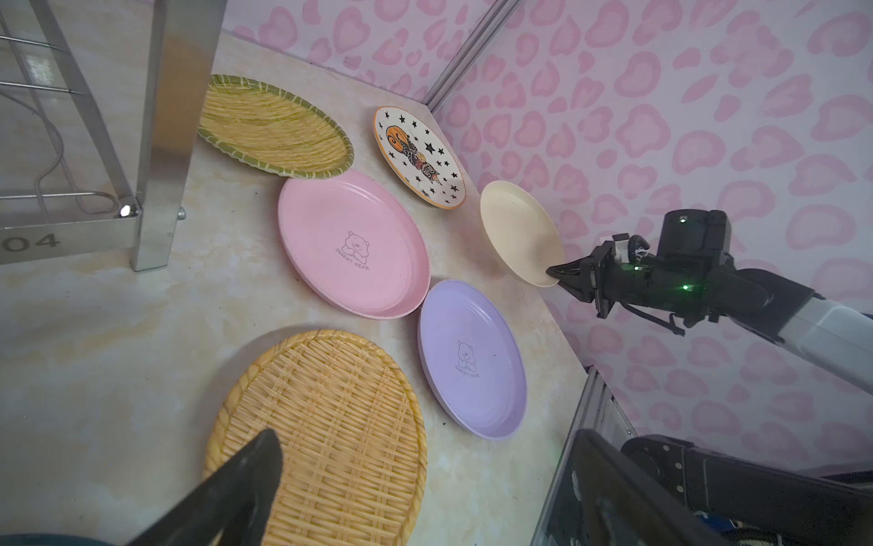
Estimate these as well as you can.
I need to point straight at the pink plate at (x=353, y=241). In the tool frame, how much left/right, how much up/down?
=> The alignment correction needed for the pink plate at (x=353, y=241) in the gripper's own frame is 0.091 m to the left and 0.051 m down.
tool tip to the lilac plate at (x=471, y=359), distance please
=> That's about 0.343 m.
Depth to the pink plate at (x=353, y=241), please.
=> 0.378 m.
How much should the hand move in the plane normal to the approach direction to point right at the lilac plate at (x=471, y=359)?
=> In the tool frame, pointing the fingers straight at the lilac plate at (x=471, y=359) calls for a shift of 0.062 m to the right and 0.206 m down.
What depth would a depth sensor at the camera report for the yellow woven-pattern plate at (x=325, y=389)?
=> Somewhere near 0.263 m.
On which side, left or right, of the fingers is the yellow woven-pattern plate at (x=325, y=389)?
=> Left, I think.
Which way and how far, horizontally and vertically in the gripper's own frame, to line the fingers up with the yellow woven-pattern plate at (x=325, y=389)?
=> The gripper should go 0.087 m to the left and 0.115 m down.
